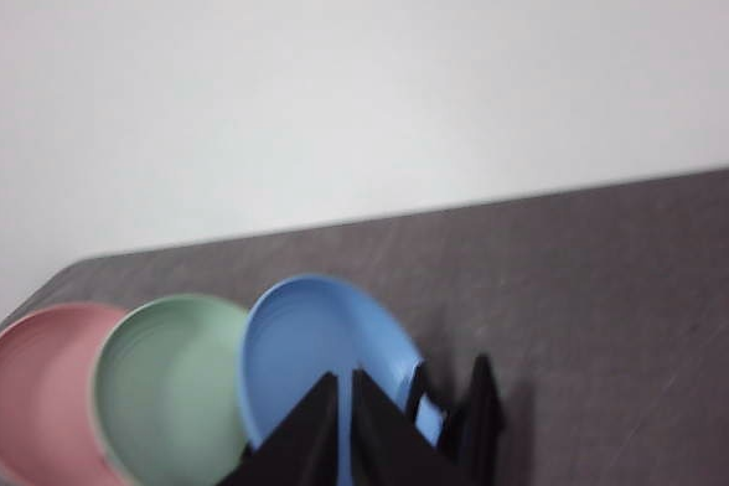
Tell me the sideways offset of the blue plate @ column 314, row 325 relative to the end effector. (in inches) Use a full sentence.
Relative to the jaws, the side-to-side position of the blue plate @ column 314, row 325 is 0.9 inches left.
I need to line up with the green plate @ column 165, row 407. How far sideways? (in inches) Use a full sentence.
Seen from the wrist camera, the green plate @ column 165, row 407 is offset from the fingertips by 5.9 inches left.
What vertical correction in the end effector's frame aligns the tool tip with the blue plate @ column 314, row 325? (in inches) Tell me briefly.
The gripper should go 5.6 inches down.
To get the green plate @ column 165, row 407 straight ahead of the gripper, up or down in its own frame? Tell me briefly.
Move the gripper down.
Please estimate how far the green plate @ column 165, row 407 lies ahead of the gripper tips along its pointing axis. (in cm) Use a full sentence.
In the pointing direction, the distance still to close between the jaws and the green plate @ column 165, row 407 is 29.2 centimeters.
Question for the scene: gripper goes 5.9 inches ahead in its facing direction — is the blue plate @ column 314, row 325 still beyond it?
Yes.
